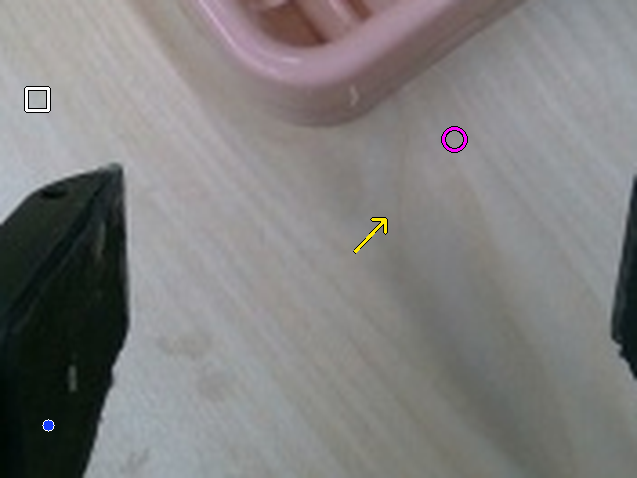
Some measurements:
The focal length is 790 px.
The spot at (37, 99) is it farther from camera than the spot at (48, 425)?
yep
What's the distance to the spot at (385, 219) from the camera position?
17.9 cm
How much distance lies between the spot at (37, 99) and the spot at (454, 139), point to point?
9.9 cm
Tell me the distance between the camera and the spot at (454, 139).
17.7 cm
